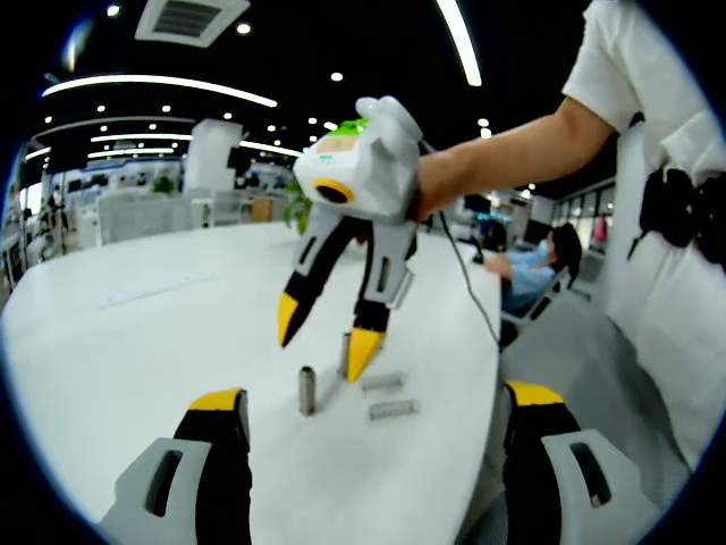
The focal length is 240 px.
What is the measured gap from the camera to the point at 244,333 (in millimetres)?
308

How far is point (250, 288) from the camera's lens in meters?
0.443

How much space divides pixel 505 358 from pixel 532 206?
6.461 m

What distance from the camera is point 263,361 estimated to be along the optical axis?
26.4cm

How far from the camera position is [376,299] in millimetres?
174

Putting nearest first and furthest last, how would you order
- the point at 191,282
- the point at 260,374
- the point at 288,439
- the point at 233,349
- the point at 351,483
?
the point at 351,483, the point at 288,439, the point at 260,374, the point at 233,349, the point at 191,282

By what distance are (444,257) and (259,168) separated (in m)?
5.780

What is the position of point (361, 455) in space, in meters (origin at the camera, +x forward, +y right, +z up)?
(0.171, -0.009, -0.157)

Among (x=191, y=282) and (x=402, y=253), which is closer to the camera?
(x=402, y=253)

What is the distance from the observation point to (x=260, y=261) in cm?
60.8

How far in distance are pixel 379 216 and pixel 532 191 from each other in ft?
22.054

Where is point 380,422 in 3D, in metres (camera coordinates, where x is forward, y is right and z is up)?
(0.211, 0.009, -0.146)

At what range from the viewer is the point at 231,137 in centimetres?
421.4

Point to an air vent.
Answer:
(191, 17)

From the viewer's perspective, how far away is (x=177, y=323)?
27.8 cm

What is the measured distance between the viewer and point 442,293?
613mm

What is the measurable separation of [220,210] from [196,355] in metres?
3.038

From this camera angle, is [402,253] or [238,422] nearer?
[238,422]
